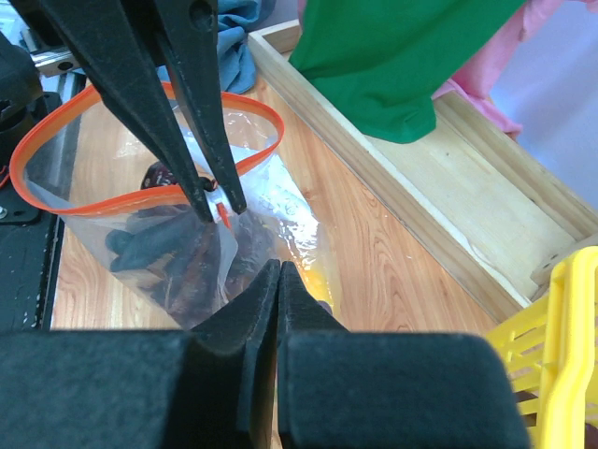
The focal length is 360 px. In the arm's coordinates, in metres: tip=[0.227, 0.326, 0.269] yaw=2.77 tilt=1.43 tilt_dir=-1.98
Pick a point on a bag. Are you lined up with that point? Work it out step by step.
Bag: pixel (79, 167)
Going straight down, the gripper lands at: (229, 374)
Error right in the image ≈ -0.204 m
Error up in the image ≈ 0.228 m
Image right, in the arm's axes = (cos(yaw), sin(yaw)) = (cos(2.77), sin(2.77)) = (-0.932, 0.363)
Image up, in the arm's axes = (-sin(yaw), cos(yaw)) = (-0.363, -0.932)
Move = error right × image right + error up × image up = -0.204 × (-0.932, 0.363) + 0.228 × (-0.363, -0.932) = (0.107, -0.287) m
Target = tip + move = (0.227, 0.326) + (0.107, -0.287) = (0.334, 0.039) m
Distance to move = √(0.107² + (-0.287)²) = 0.306 m
Lined up (within 0.02 m)? 0.306 ≥ 0.02, so no
